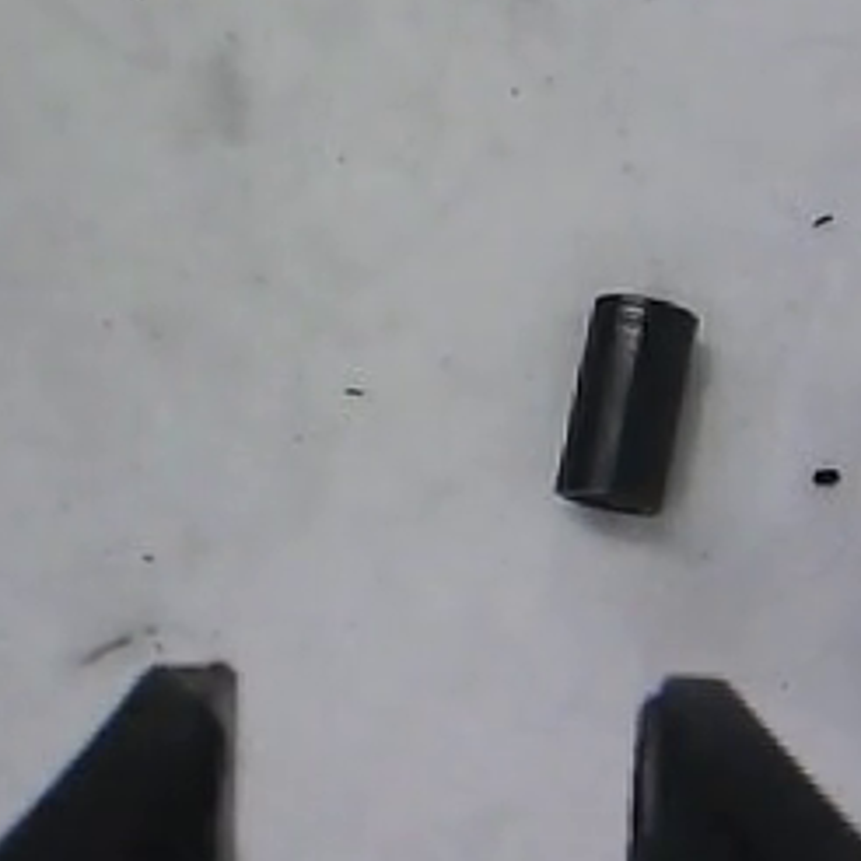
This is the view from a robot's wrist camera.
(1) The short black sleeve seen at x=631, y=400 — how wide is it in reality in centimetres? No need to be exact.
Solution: 2
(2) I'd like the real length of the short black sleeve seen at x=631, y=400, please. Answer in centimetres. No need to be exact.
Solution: 4
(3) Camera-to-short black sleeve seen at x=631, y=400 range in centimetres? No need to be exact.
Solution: 28
